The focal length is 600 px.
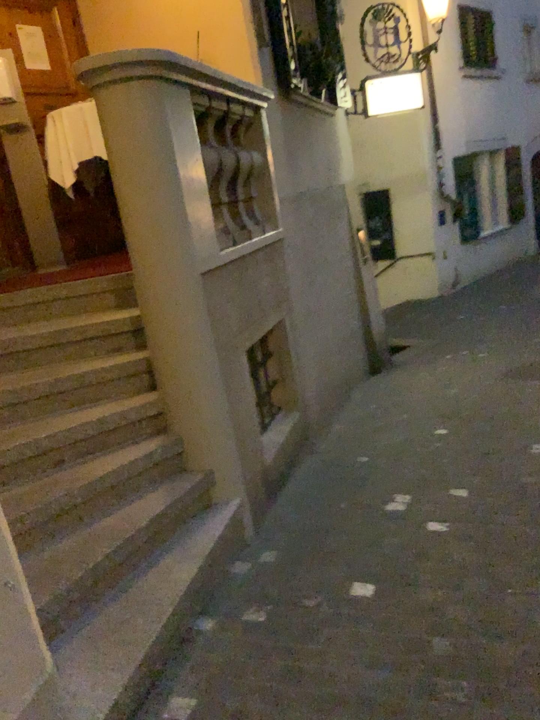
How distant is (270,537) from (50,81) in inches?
145

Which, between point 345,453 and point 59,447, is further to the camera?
point 345,453

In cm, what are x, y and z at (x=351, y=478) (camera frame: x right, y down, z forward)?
(51, 78, 371)

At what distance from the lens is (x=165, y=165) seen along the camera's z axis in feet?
8.14

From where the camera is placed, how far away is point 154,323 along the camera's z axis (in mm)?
2709

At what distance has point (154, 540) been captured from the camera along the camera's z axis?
2.57 meters

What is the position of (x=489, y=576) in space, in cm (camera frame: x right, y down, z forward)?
(91, 93, 248)

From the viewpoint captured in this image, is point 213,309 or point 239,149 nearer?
point 213,309

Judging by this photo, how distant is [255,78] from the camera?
155 inches

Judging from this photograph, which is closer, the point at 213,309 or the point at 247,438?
the point at 213,309

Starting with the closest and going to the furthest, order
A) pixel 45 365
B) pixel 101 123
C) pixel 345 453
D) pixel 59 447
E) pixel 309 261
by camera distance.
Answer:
pixel 101 123
pixel 59 447
pixel 45 365
pixel 345 453
pixel 309 261

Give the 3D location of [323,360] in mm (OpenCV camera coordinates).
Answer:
(442, 64, 4848)

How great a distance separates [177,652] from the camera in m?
2.20

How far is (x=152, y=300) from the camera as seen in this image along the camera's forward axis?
2.67 m

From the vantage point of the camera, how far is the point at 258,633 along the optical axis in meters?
2.26

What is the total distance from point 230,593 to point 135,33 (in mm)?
3994

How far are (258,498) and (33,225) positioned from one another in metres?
2.60

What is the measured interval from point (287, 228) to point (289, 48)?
50.4 inches

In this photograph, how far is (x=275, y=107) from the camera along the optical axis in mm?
4012

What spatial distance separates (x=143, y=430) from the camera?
9.39 feet

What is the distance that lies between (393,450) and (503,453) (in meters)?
0.70

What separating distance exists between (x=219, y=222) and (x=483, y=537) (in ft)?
6.49

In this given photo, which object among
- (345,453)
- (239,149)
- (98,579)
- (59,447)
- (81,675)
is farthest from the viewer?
(345,453)
